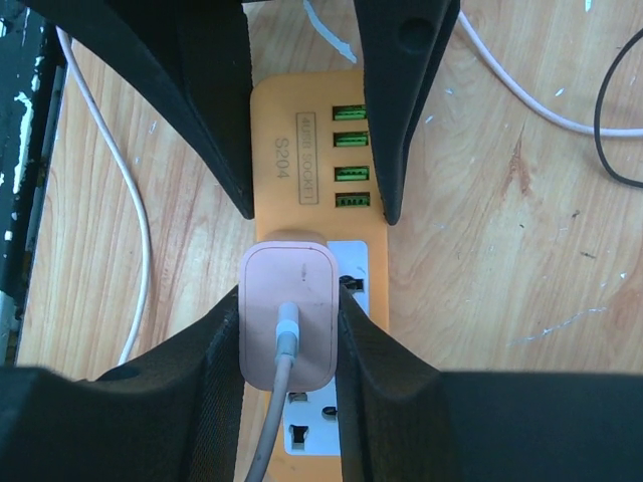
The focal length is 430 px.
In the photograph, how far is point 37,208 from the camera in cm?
19.5

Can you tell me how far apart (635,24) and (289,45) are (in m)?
0.142

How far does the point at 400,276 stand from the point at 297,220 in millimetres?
59

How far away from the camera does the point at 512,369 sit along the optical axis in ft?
0.632

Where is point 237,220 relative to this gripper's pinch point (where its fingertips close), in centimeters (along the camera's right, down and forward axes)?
(-2.7, -2.8, 4.1)

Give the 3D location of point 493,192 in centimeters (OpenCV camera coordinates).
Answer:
(7.3, -2.1, 18.6)

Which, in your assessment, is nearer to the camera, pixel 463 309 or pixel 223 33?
pixel 223 33

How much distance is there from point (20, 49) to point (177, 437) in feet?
0.655

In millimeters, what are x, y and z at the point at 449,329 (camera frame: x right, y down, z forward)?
(56, 39, 192)

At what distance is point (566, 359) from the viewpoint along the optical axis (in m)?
0.191

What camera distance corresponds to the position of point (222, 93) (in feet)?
0.446

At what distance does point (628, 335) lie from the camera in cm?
19.0

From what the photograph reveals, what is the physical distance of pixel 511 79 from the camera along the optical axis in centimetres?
17.9

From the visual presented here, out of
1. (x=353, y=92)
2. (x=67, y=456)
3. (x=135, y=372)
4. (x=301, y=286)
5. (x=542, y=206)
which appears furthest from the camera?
(x=542, y=206)

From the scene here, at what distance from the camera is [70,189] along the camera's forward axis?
0.192 m

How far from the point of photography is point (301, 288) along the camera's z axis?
11.8 cm

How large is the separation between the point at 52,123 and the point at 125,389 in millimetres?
177

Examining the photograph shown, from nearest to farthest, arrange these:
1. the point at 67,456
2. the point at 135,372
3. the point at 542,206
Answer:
the point at 67,456 → the point at 135,372 → the point at 542,206

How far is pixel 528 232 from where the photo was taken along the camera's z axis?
0.613ft

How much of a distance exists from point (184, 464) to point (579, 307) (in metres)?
0.178

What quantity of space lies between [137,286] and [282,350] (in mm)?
116

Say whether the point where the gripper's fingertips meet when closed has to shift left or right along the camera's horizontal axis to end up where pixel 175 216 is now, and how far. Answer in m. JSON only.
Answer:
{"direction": "left", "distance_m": 0.055}

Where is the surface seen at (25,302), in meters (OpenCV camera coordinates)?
(-0.140, 0.029, 0.199)

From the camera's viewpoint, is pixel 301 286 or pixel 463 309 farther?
pixel 463 309

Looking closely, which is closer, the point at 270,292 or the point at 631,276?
the point at 270,292

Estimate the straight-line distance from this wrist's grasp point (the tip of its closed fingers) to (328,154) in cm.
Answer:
5.2

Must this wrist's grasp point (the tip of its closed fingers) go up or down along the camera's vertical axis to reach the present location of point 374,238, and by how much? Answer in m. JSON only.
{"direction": "up", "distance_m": 0.020}
